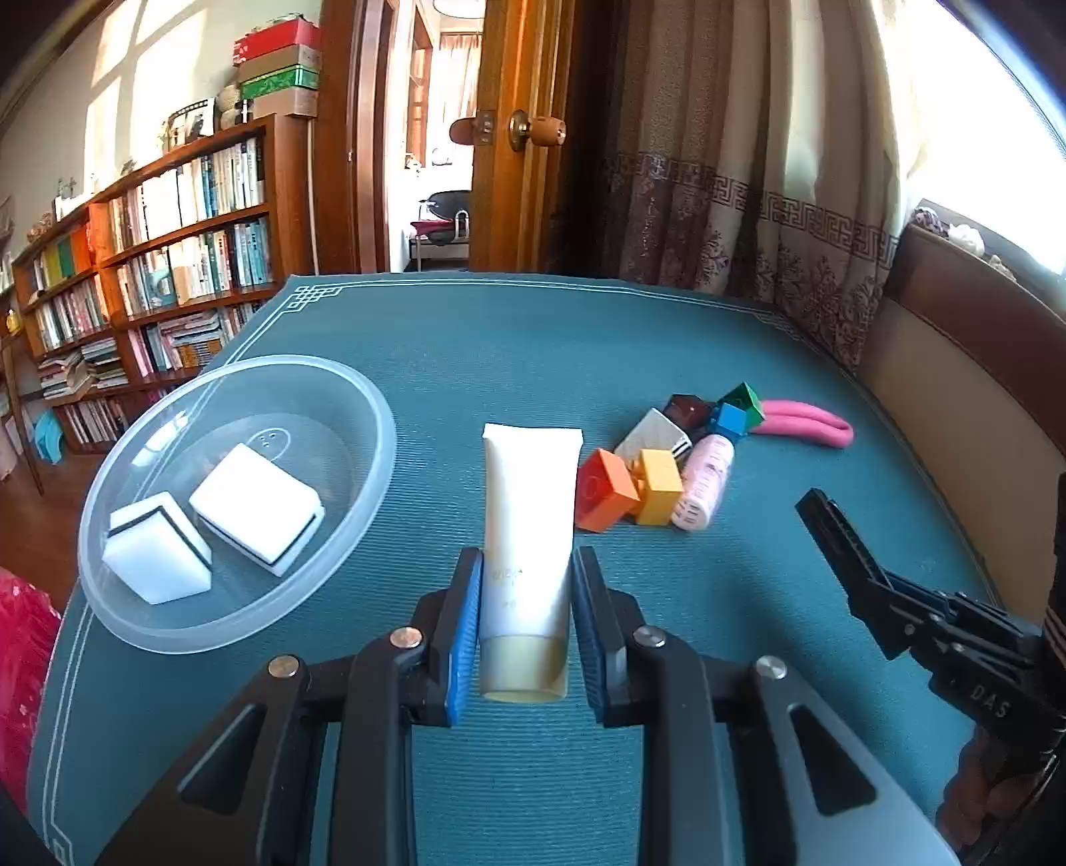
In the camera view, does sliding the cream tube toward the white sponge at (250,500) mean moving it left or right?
Left.
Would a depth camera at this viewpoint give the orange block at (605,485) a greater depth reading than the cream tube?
Yes.
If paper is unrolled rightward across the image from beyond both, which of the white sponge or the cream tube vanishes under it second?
The cream tube.
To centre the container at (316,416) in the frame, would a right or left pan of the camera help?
Left.
